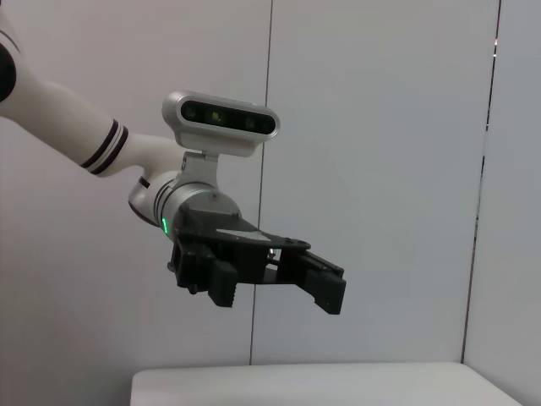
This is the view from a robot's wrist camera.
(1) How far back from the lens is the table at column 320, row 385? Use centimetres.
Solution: approx. 90.6 centimetres
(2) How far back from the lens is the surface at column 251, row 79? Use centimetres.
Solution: approx. 91.0 centimetres
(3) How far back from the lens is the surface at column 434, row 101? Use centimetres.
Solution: approx. 98.2 centimetres
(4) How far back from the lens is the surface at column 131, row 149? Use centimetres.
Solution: approx. 55.0 centimetres
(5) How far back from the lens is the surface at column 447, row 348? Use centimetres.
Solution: approx. 106.1 centimetres
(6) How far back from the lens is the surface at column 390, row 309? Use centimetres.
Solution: approx. 102.7 centimetres
